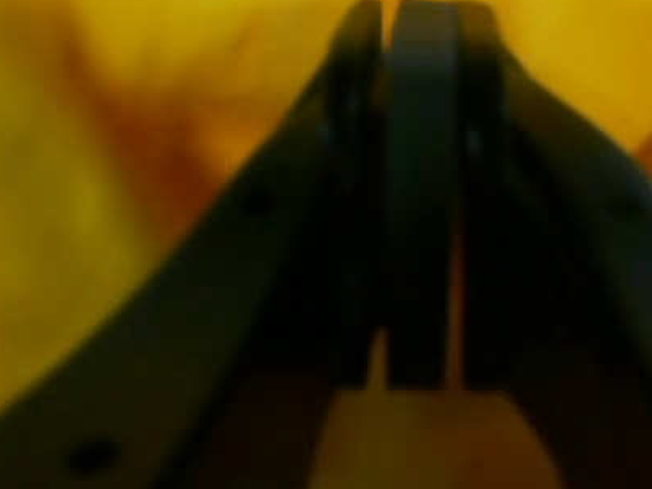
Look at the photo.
depth at the spot at (170,326): 7.1 cm
real distance the spot at (256,232) to the spot at (254,292): 0.9 cm
spatial distance the spot at (146,428) to the spot at (610,214): 4.2 cm
